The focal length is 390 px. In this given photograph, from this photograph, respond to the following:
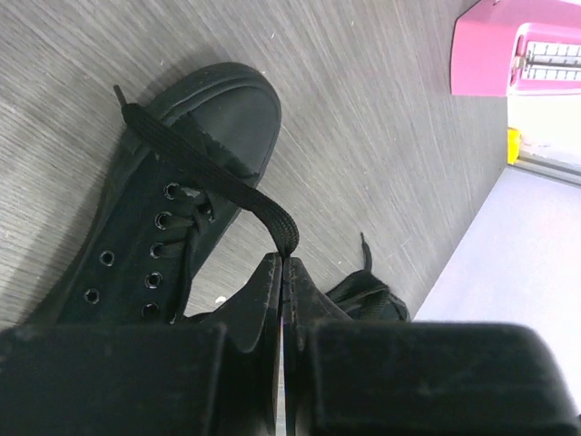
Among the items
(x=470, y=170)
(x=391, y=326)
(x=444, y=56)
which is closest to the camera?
(x=391, y=326)

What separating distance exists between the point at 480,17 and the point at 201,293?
0.417m

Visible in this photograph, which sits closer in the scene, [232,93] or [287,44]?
[232,93]

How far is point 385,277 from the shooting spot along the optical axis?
1.883 feet

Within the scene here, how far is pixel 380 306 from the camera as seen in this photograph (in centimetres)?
51.3

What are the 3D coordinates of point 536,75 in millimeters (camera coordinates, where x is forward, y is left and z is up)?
(433, -272, 157)

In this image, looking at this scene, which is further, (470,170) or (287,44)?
(470,170)

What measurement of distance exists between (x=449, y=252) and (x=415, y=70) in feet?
1.470

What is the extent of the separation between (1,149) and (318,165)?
240 mm

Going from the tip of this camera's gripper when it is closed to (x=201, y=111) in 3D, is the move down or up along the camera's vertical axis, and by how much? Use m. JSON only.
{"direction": "up", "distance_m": 0.074}

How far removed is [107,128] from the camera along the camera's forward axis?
213mm

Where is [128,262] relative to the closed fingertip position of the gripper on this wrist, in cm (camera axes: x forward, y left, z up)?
(5.2, 7.9, -0.4)

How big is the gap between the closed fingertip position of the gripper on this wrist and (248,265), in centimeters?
19.7

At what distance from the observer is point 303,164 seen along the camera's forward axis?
345 mm

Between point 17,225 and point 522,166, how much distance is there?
0.882 meters

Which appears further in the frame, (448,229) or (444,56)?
(448,229)

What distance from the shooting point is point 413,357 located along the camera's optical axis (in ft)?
0.108

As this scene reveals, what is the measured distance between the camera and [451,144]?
56.7 centimetres

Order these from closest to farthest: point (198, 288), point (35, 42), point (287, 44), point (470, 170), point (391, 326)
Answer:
1. point (391, 326)
2. point (35, 42)
3. point (287, 44)
4. point (198, 288)
5. point (470, 170)

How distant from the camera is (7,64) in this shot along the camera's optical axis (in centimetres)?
17.1

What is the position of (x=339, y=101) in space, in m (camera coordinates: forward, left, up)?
(0.346, -0.043, 0.103)

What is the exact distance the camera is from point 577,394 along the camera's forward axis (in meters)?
0.031

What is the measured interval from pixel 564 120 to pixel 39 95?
2.554 ft

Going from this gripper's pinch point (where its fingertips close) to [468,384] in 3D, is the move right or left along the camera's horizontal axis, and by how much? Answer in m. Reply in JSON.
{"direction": "right", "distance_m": 0.019}

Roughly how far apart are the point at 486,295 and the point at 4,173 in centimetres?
77.0

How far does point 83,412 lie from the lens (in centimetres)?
3.0

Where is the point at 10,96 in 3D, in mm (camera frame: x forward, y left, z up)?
(176, 128, 55)
